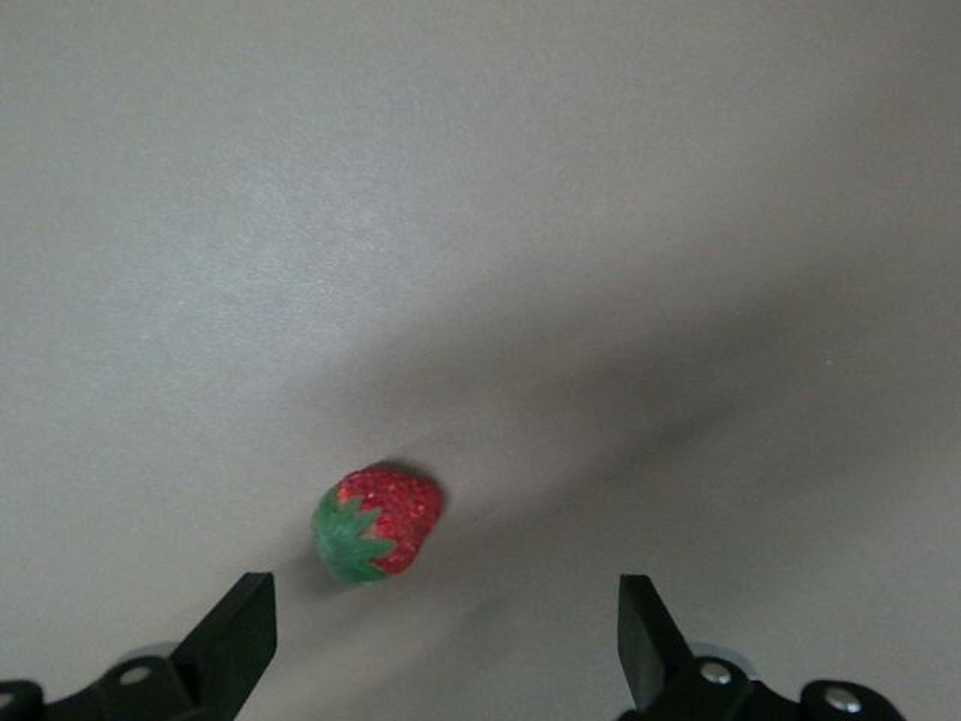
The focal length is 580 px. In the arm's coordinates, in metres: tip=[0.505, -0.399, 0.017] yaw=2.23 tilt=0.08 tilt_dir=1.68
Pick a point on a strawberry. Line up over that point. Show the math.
Strawberry: pixel (379, 521)
Spot straight below the gripper: (448, 550)
Gap right in the picture ≈ -0.019 m
Gap up in the picture ≈ 0.016 m
Picture right, in the arm's axes = (cos(yaw), sin(yaw)) = (cos(2.23), sin(2.23)) = (-0.612, 0.790)
Picture up, in the arm's axes = (-sin(yaw), cos(yaw)) = (-0.790, -0.612)
Move = gap right × picture right + gap up × picture up = -0.019 × (-0.612, 0.790) + 0.016 × (-0.790, -0.612) = (-0.001, -0.025) m
Goal = tip + move = (0.505, -0.399) + (-0.001, -0.025) = (0.504, -0.424) m
Length of the move = √((-0.001)² + (-0.025)²) = 0.025 m
Lined up before the move (within 0.02 m)? 0.025 ≥ 0.02, so no
